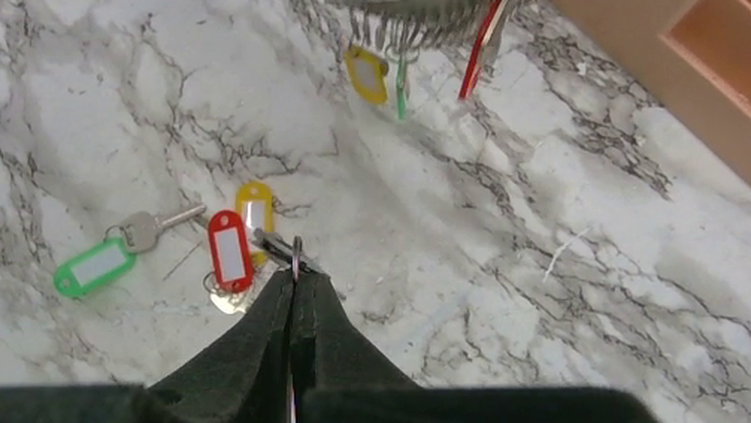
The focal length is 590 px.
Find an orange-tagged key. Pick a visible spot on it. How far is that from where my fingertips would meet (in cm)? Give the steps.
Where the fingertips would meet: at (298, 282), depth ≈ 14.9 cm
Orange-tagged key: at (235, 271), depth ≈ 33.6 cm
Forward = object depth - fingertip depth = 33.6 - 14.9 = 18.7 cm
Right of the fingertips ≈ -4.5 cm
Down from the fingertips ≈ 1.6 cm
Total distance = sqrt(forward^2 + right^2 + down^2) = sqrt(18.7^2 + (-4.5)^2 + 1.6^2) = 19.3 cm
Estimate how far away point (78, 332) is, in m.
0.342
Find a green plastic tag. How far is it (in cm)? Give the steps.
Position in the image: (99, 266)
Edge pixels: (55, 289), (127, 251)
Size in pixels = sqrt((127 - 55)^2 + (289 - 251)^2) = 81 px
Real size ≈ 4.5 cm
Depth = focal length * real size / size in pixels = 590 * 4.5 / 81 = 32.8 cm
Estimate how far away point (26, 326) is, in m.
0.345
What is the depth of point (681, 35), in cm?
33.9
